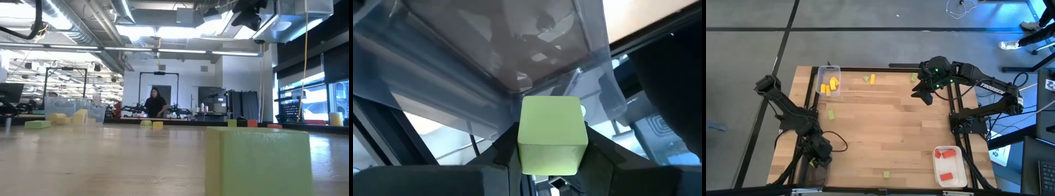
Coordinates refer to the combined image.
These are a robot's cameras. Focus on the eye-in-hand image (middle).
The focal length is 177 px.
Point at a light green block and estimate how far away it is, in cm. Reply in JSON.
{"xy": [552, 133], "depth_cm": 7.8}
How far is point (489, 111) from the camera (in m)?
0.20
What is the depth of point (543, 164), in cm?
8.4
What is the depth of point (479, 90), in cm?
19.3
